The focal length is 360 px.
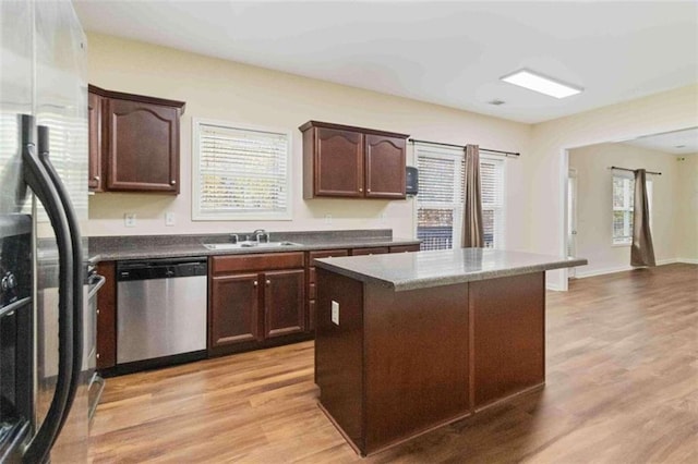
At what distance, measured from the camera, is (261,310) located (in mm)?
3184

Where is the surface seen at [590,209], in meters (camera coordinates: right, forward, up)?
(4.75, 7.13, 0.44)

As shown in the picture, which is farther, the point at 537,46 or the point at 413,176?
the point at 413,176

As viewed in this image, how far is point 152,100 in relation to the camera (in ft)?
9.84

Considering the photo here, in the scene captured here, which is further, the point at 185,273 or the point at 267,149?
the point at 267,149

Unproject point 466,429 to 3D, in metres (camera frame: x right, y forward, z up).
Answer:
(0.66, 2.03, -1.11)

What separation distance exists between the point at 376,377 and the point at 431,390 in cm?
39

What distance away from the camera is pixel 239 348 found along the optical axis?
10.3 feet

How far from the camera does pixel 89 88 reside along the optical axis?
2744 millimetres

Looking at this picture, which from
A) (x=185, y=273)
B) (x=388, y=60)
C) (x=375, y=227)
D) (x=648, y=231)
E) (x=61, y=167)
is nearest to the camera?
(x=61, y=167)

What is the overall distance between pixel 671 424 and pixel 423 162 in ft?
12.0

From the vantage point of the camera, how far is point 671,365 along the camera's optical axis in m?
2.86

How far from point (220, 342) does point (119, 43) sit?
2.76m

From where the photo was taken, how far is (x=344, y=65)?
147 inches

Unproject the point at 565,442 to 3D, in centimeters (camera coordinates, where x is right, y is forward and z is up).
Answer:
(114, 191, -111)

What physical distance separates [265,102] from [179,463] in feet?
10.6

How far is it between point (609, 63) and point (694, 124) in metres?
1.59

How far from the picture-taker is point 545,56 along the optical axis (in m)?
3.51

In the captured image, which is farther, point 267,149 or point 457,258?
point 267,149

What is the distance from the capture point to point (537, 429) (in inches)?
79.8

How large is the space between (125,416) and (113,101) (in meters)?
2.31

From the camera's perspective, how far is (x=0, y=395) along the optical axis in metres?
0.63

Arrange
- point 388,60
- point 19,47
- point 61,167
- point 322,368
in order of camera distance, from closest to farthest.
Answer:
point 19,47 → point 61,167 → point 322,368 → point 388,60
